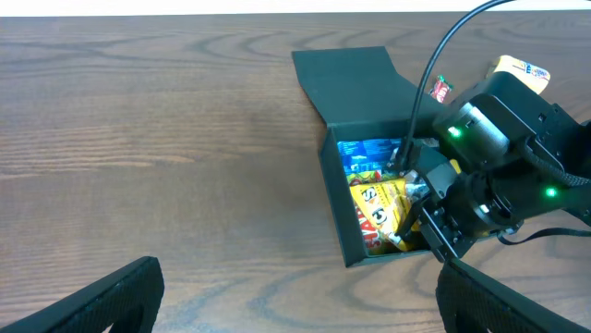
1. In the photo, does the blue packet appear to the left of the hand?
nope
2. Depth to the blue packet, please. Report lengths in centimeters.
44.4
